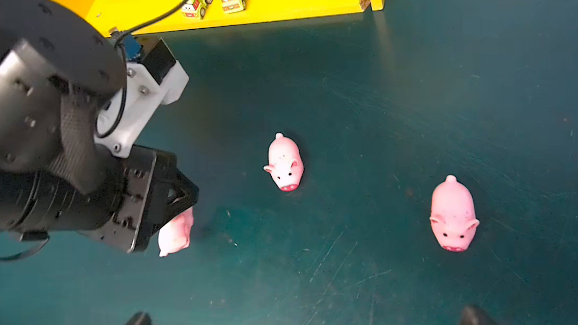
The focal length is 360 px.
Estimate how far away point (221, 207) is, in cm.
37.0
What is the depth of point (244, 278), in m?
0.328
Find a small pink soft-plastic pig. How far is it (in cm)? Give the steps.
Position in the image: (454, 224)
Opposite edges: (430, 220), (474, 208)
Apparent span = √((474 − 430)² + (220 − 208)²) = 46 px
True span ≈ 3.4 cm
Distance = focal length × true span / apparent span = 360 × 3.4 / 46 = 26.6 cm
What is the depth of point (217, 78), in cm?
45.5
